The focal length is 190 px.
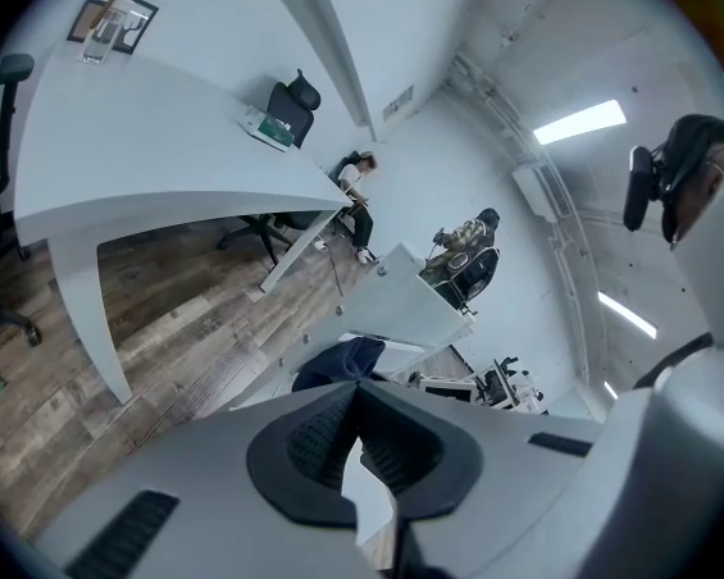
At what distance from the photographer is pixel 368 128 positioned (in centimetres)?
221.3

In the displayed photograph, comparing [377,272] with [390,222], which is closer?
[377,272]

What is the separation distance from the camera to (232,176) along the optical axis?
0.21 m

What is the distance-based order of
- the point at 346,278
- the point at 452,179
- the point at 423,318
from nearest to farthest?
the point at 423,318 → the point at 346,278 → the point at 452,179

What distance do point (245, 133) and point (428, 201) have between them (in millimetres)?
3019

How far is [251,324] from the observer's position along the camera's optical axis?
888 millimetres

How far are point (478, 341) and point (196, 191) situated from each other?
443.3 cm

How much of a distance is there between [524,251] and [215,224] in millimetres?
4260

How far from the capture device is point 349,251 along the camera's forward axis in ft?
8.95

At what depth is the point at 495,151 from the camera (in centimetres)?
236.7

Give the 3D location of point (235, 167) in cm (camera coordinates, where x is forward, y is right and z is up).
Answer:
(23.6, -19.4, 19.0)

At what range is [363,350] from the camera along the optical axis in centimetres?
24.4

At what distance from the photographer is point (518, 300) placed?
3153 millimetres

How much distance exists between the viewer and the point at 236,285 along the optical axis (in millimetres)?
952

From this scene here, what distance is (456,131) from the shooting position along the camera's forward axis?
238.0 centimetres

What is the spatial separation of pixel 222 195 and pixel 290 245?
1442mm

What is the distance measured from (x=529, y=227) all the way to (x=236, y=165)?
4057 mm

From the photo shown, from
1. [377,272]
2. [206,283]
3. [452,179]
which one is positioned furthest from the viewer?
[452,179]

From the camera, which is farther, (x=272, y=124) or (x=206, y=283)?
(x=206, y=283)

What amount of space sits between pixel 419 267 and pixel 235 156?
35.1 cm

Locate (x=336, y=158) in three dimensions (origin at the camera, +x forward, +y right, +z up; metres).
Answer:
(2.329, -0.339, 1.794)

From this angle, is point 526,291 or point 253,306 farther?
point 526,291

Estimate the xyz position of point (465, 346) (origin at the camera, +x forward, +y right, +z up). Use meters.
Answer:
(3.656, 2.159, -1.178)
